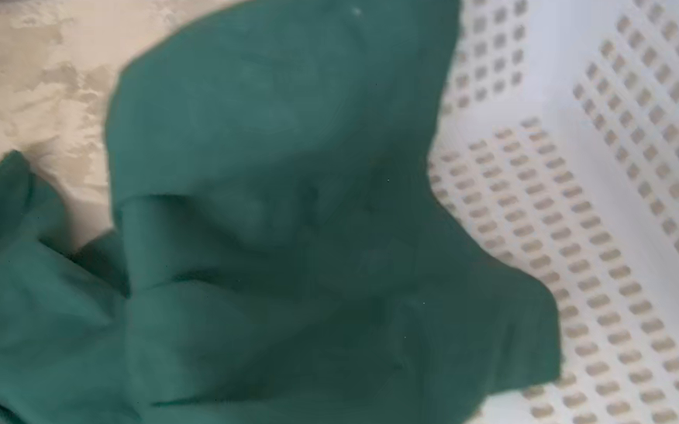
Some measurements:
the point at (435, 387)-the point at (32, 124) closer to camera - The point at (435, 387)
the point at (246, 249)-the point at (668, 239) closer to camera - The point at (246, 249)
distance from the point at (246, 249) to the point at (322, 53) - 90mm
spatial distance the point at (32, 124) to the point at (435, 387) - 376mm
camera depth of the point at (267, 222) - 259mm
